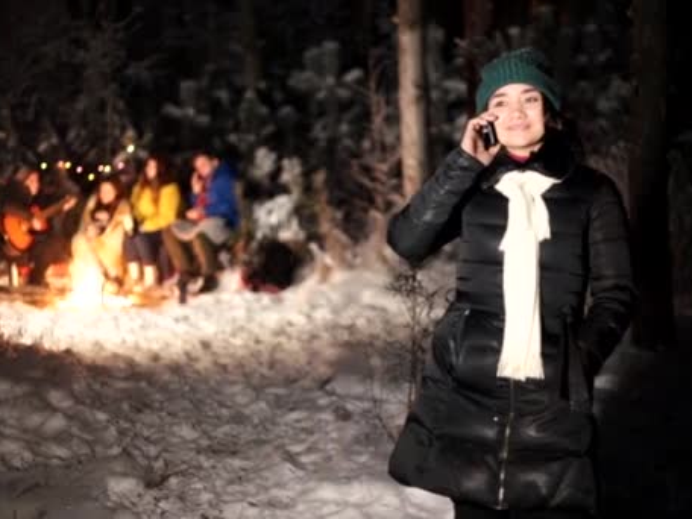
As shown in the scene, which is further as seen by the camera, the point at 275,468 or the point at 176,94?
the point at 176,94

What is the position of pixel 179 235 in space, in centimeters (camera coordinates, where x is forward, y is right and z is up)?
(1114, -207, 29)

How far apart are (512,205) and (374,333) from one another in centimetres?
631

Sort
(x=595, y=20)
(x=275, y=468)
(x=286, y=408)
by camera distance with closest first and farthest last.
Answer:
(x=275, y=468) < (x=286, y=408) < (x=595, y=20)

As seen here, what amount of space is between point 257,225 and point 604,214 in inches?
373

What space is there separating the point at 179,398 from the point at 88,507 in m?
2.14

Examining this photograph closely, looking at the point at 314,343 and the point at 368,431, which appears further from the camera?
the point at 314,343

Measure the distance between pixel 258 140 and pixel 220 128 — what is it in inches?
89.2

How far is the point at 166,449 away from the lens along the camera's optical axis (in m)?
5.75

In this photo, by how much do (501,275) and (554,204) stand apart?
0.28 metres

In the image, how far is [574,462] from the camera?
2764 mm

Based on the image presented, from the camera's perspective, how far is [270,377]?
755cm

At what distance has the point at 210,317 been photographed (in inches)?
383

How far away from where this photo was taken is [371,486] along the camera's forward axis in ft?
16.6

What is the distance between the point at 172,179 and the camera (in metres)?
11.3

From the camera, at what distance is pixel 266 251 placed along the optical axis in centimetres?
1147

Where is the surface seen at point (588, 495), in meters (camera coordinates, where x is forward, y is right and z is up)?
(2.74, 0.73, -0.72)

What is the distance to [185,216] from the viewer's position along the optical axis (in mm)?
11427

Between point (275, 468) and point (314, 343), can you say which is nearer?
point (275, 468)

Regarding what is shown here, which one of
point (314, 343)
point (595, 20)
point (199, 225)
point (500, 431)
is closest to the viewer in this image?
point (500, 431)

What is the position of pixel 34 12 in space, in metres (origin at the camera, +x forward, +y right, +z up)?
(19.71, -6.89, 5.45)

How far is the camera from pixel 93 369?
23.2 ft

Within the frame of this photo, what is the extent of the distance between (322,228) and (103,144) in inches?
271
